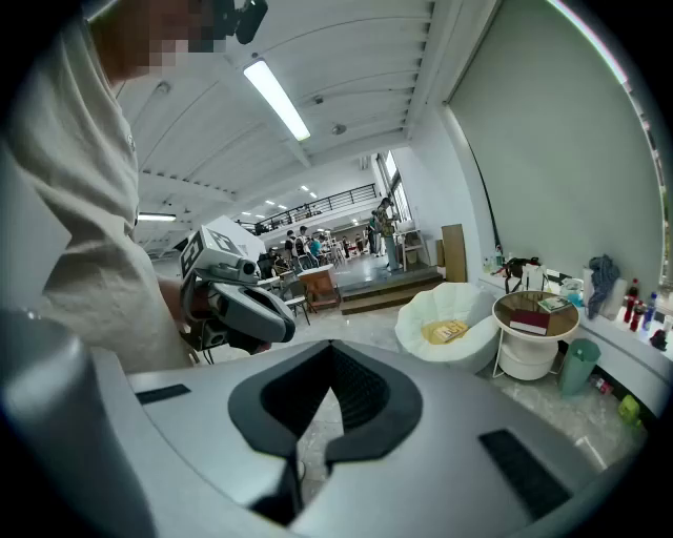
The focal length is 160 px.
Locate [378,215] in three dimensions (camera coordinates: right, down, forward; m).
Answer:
(0.932, -1.104, 3.360)

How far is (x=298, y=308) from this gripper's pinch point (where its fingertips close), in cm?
302.5

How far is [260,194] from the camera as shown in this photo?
3243mm

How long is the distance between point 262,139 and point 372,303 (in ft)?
10.121

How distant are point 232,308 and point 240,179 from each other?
3662 mm

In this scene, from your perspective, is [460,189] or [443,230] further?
[443,230]

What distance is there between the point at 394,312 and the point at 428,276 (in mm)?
1079

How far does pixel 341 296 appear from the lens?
2.991m

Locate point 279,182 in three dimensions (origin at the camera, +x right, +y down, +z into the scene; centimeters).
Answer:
(-118.3, -174.4, 298.4)

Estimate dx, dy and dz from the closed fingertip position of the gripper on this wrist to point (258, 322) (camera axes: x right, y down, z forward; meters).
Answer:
(-0.068, 0.001, 0.032)

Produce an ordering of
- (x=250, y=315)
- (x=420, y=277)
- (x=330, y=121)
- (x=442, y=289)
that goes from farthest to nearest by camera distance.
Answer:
(x=420, y=277) > (x=330, y=121) > (x=442, y=289) > (x=250, y=315)

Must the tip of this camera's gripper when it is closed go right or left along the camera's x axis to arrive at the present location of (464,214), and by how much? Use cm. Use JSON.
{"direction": "right", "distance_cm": 173.9}

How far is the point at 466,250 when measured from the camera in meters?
1.893

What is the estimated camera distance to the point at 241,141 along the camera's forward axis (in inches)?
68.83

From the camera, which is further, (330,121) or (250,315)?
(330,121)

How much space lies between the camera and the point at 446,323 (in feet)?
3.943

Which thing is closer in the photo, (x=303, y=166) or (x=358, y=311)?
(x=358, y=311)

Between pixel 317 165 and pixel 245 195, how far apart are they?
1774 millimetres

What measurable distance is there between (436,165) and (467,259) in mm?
1518

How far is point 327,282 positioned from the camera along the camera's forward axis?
289.1 centimetres

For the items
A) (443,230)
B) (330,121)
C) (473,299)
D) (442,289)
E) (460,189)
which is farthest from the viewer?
(443,230)

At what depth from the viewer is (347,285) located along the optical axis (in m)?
3.248

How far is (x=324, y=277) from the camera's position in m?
2.871

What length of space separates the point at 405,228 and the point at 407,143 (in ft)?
5.791

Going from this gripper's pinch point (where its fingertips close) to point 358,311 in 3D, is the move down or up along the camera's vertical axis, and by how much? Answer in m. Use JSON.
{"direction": "down", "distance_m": 0.686}

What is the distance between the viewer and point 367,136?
2.495 meters

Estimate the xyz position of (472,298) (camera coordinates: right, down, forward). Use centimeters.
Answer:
(122.3, 29.8, 114.4)
